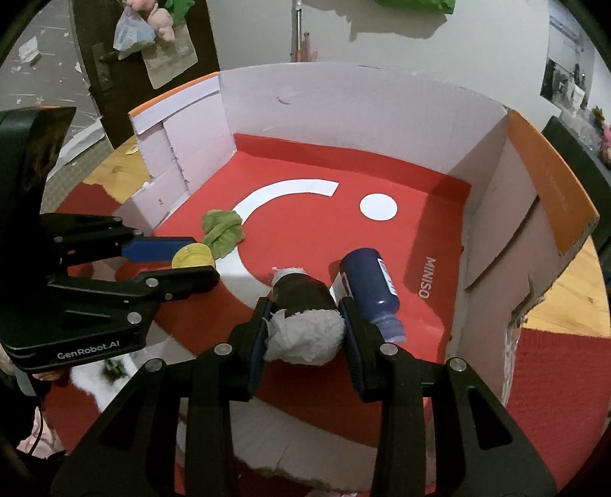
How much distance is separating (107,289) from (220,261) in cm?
9.3

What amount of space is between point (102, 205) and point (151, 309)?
0.291m

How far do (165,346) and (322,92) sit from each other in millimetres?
233

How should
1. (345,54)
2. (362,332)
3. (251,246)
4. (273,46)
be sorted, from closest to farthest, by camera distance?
(362,332) < (251,246) < (345,54) < (273,46)

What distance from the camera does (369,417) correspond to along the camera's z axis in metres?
0.095

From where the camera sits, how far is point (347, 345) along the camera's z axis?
9.2 cm

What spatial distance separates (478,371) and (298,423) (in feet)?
0.316

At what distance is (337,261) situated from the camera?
6.52 inches

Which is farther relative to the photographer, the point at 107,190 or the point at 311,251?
the point at 107,190

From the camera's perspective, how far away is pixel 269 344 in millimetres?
96

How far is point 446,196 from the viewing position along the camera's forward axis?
7.21 inches

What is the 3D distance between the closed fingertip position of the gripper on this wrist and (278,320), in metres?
0.031

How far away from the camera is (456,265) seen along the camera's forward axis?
0.488 feet

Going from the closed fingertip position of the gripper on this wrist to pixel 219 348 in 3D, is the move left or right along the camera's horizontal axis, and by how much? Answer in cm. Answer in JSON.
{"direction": "left", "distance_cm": 3.2}

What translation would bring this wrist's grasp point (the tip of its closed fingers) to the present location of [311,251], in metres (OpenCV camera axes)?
(0.005, -0.031, 0.043)

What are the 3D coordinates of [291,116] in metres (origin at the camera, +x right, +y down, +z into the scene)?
(-0.012, -0.125, 0.207)

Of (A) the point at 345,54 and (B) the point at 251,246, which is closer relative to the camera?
(B) the point at 251,246

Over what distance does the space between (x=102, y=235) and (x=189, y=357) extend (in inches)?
3.89

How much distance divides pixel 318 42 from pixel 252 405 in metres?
1.278

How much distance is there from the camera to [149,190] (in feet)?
0.595

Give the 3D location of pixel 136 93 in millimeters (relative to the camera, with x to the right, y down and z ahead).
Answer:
(-816, -731, 751)

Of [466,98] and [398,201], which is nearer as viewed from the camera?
[466,98]

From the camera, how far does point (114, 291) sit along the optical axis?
85mm

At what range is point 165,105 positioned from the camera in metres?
0.156

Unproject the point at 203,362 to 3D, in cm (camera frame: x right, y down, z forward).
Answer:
(-3.4, 4.0, 6.8)

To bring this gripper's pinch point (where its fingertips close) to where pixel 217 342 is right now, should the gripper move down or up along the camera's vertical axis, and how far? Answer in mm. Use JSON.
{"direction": "down", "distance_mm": 24}

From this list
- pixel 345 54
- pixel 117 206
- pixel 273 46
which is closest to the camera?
pixel 117 206
